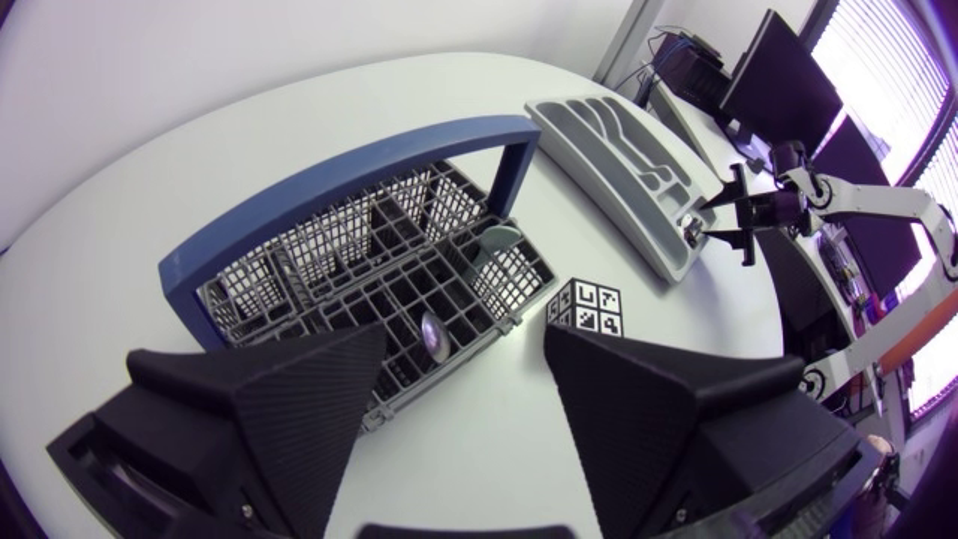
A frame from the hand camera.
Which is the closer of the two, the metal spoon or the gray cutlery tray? the metal spoon
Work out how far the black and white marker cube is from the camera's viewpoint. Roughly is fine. around 12 inches
